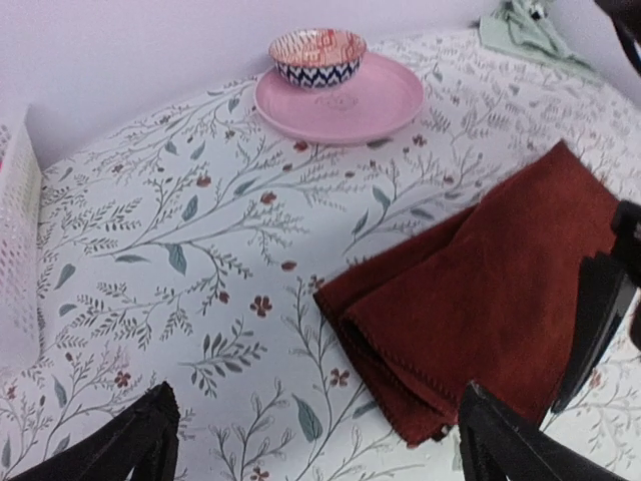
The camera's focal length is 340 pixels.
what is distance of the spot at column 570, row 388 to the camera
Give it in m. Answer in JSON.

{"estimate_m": 0.119}

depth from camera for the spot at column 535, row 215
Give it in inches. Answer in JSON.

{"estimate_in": 10.6}

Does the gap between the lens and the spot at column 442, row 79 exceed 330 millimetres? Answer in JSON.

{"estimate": true}

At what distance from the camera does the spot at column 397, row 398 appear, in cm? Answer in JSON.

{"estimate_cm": 19.7}

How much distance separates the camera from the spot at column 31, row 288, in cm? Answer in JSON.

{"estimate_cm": 24.8}

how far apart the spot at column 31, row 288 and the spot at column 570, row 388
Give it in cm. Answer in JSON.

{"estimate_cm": 41.6}

